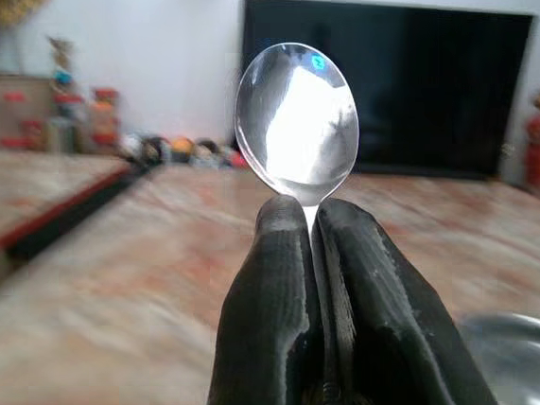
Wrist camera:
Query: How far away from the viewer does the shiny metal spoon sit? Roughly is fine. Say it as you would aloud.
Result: twelve centimetres
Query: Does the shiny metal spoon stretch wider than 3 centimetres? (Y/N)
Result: Y
